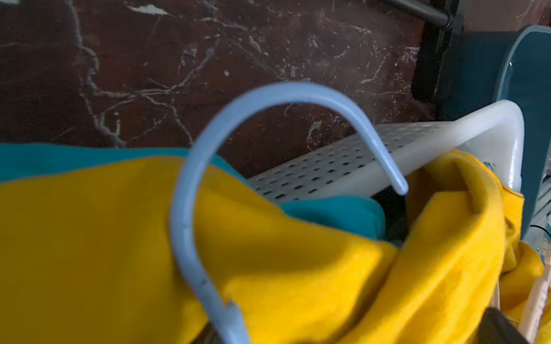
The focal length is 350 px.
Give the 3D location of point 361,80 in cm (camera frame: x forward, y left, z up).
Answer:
(26.0, -6.7, 6.6)

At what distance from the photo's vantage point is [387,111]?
11.28 inches

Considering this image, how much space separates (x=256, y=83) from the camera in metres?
0.217

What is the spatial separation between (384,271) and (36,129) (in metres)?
0.156

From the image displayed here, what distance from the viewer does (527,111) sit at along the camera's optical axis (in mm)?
364

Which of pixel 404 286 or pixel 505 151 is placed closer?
pixel 404 286

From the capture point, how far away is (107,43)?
0.573 ft

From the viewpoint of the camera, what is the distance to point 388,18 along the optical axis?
10.02 inches

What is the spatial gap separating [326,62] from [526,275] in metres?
0.176

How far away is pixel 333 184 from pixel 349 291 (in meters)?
0.040

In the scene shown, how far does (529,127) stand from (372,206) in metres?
0.359

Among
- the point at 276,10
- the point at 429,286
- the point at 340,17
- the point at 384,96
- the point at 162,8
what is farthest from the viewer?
the point at 384,96

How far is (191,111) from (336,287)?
5.30 inches

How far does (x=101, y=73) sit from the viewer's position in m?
0.178

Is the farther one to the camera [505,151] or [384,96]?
[384,96]

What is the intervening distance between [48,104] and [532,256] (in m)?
0.260

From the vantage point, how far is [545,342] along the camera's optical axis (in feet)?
0.619

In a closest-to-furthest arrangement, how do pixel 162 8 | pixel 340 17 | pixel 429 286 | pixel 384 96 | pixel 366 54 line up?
pixel 429 286, pixel 162 8, pixel 340 17, pixel 366 54, pixel 384 96

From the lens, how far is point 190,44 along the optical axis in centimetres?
19.2

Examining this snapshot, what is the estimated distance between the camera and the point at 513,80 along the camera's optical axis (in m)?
0.367

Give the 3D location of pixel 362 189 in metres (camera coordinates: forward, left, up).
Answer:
(0.136, -0.035, -0.006)

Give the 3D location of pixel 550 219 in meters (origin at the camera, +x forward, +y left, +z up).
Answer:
(0.639, -0.562, -0.098)

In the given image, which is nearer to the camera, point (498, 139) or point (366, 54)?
point (498, 139)
